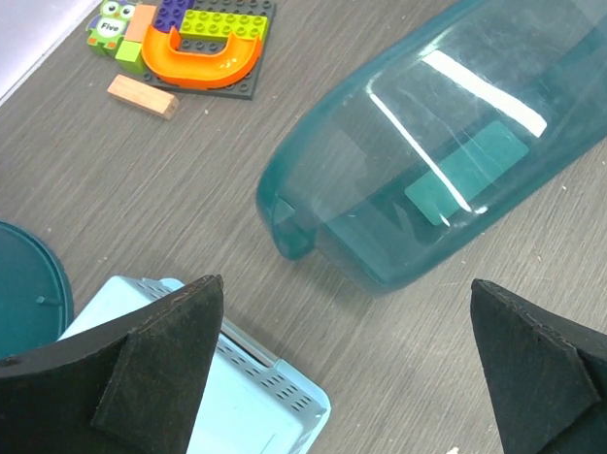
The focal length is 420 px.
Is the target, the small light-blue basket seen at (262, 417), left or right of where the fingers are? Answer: Left, judging by the image.
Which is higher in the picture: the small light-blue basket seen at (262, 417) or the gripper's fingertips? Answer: In the picture, the gripper's fingertips appear higher than the small light-blue basket seen at (262, 417).
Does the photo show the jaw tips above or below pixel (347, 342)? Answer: The jaw tips appear above pixel (347, 342) in the photo.
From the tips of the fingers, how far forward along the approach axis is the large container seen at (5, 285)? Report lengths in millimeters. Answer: Roughly 110 mm ahead of the tips.
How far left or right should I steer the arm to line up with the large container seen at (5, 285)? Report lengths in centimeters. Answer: Should be 29.0 cm left.
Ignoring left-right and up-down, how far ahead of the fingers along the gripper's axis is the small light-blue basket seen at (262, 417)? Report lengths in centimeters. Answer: Looks like 0.7 cm.
